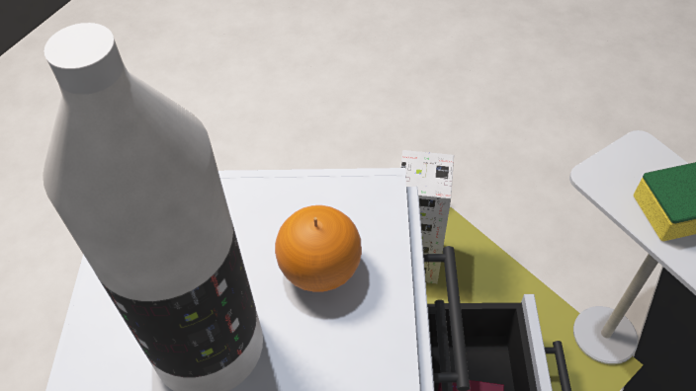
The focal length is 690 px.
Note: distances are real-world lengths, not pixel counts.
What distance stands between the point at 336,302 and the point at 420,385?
0.311 ft

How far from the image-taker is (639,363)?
88.4 centimetres

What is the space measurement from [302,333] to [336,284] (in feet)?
0.162

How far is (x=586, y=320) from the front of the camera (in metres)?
0.913

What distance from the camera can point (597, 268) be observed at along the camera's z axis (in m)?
0.970

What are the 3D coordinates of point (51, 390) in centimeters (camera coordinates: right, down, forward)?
(-22.7, 15.0, 53.3)

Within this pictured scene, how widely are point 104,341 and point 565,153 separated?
2.587 ft

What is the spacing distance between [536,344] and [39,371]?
0.628 m

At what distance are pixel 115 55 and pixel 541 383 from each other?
0.618 meters

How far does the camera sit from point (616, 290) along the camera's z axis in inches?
37.32

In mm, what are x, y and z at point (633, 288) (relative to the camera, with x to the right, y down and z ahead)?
(330, 108, 796)

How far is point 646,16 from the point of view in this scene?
129.2 centimetres

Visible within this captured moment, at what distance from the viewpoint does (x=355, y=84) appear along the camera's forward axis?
47.24 inches

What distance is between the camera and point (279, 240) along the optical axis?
549mm

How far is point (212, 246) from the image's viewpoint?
1.296 ft

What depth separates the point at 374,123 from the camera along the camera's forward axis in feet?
3.750

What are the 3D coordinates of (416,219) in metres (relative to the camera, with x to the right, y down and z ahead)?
(0.063, 0.022, 0.633)
